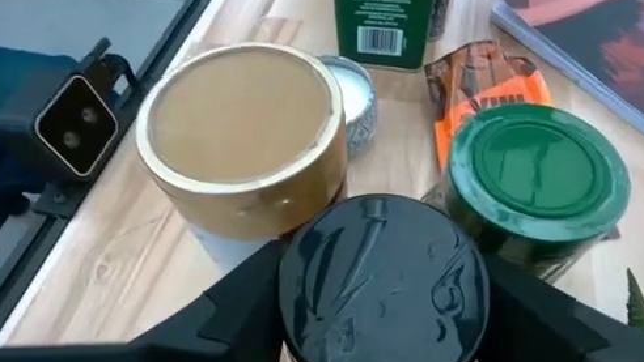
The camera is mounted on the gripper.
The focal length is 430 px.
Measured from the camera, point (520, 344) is 7.2 cm away.
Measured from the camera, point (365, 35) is 27.0 cm away.
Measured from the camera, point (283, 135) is 11.9 cm away.
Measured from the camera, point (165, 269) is 21.5 cm away.
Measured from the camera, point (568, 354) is 5.9 cm away.
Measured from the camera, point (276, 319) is 8.2 cm away.
